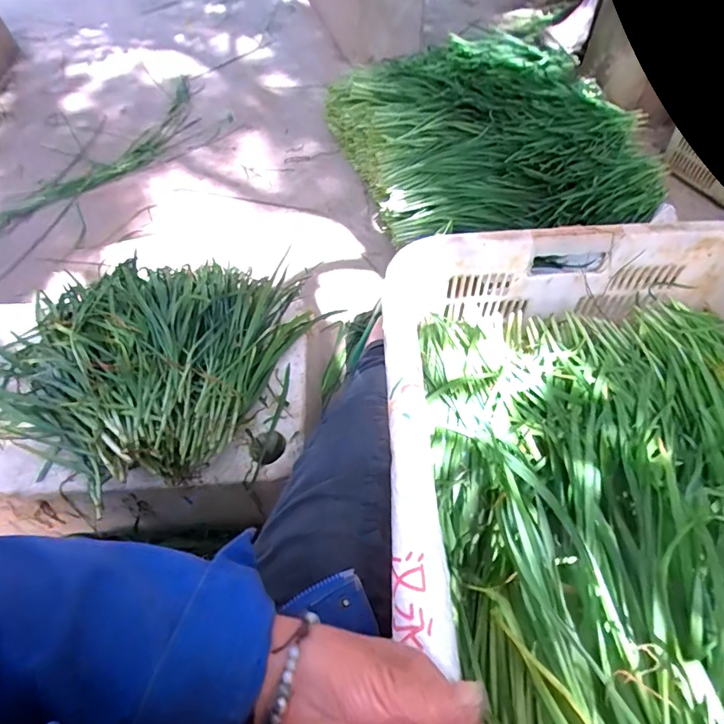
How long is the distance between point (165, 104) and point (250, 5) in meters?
1.207

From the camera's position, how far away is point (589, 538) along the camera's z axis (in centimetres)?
39.2

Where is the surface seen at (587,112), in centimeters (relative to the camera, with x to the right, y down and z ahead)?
(53.1, -58.8, 106.7)

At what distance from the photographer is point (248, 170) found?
49.48 inches

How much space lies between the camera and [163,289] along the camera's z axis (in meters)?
0.759

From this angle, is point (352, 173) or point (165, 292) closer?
point (165, 292)

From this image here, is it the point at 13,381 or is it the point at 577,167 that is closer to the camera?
the point at 13,381

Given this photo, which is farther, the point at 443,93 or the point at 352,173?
the point at 352,173

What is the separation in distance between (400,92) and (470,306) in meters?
0.730

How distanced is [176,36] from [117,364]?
1.568m

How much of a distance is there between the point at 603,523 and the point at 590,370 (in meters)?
0.199

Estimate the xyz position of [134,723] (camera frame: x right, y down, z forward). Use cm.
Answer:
(-11.7, 18.6, 23.2)

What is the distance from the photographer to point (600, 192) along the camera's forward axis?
957 millimetres

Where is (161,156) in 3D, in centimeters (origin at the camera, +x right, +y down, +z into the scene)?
(-54.9, -56.2, 123.3)

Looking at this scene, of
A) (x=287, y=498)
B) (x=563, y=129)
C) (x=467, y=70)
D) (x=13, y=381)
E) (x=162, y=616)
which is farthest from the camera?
(x=467, y=70)

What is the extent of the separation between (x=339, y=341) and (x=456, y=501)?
49.7 cm

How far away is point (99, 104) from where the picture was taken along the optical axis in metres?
1.290

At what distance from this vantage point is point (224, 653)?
258mm

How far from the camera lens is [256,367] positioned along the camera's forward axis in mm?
637

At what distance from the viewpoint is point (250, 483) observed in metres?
0.586

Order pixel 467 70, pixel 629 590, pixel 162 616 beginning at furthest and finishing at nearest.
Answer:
pixel 467 70 → pixel 629 590 → pixel 162 616

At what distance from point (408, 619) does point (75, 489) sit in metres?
0.475

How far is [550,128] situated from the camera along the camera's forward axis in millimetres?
996
